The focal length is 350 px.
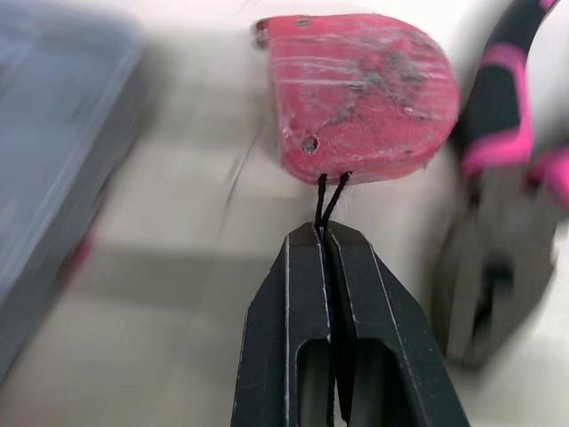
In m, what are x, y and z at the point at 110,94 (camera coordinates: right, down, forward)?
(-0.052, -0.035, 0.103)

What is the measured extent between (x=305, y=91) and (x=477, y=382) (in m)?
0.09

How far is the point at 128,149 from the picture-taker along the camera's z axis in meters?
0.11

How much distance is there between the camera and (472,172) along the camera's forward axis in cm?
10.5

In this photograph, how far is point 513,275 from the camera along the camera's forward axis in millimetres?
85

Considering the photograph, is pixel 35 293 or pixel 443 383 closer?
pixel 443 383

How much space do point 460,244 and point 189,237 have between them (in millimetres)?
76

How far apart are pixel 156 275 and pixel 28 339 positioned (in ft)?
0.11

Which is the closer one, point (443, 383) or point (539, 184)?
point (443, 383)

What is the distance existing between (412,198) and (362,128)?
0.099ft

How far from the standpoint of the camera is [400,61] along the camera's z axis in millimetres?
104

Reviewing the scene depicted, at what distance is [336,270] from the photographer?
0.07 meters

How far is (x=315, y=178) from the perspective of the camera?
0.326ft

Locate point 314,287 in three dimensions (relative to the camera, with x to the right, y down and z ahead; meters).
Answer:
(0.005, 0.014, 0.065)

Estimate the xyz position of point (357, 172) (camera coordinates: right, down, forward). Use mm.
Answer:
(21, -12, 99)

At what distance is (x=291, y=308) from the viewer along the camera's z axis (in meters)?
0.06

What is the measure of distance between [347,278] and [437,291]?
0.04 meters

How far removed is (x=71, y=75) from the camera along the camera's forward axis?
0.11 m

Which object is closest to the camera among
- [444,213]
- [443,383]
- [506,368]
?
[443,383]

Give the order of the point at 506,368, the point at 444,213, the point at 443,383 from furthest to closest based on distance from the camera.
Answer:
the point at 444,213
the point at 506,368
the point at 443,383

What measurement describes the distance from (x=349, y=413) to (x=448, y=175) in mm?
82

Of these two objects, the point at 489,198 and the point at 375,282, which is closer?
the point at 375,282

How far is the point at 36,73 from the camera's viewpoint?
0.349 ft
